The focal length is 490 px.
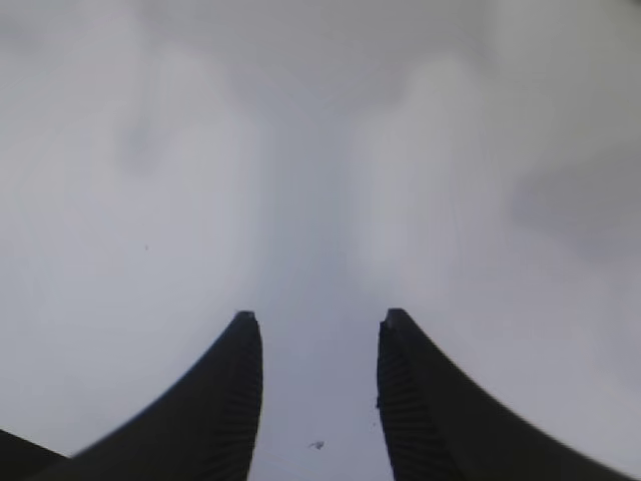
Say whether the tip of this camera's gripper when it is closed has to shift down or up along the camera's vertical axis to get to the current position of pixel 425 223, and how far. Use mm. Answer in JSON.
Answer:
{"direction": "up", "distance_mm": 24}

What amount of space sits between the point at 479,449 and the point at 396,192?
0.184 meters

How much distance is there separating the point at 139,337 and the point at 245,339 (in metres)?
0.189

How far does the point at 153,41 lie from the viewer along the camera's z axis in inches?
9.16

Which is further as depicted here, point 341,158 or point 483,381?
point 483,381

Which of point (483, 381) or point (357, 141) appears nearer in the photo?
point (357, 141)

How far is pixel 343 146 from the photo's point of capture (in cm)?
23.9

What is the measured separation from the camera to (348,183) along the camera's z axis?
243 millimetres

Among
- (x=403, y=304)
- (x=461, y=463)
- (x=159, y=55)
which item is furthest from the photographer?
(x=403, y=304)

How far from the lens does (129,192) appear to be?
0.248m

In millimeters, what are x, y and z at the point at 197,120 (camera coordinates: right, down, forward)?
(-61, -49, 239)

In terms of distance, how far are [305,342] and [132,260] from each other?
0.329 ft

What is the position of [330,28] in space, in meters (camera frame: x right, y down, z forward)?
(0.003, -0.090, 0.229)

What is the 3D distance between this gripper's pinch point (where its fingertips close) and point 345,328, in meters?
0.143

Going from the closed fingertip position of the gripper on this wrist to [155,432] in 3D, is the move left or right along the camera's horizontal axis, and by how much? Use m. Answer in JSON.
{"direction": "left", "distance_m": 0.023}

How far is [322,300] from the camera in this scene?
0.257m

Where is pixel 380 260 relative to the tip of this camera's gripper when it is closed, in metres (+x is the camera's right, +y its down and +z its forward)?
(0.030, -0.006, 0.130)

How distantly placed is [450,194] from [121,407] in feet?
0.699

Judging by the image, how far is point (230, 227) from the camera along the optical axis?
250 millimetres

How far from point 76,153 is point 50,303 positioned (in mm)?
82

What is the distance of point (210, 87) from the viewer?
0.236 metres

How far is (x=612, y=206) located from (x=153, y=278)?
23.2cm

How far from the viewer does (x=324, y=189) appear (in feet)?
0.801

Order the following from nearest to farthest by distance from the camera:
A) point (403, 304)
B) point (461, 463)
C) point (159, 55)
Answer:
point (461, 463)
point (159, 55)
point (403, 304)

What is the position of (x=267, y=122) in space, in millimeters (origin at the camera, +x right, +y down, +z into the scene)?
(-27, -48, 239)

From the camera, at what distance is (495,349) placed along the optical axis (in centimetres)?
25.8
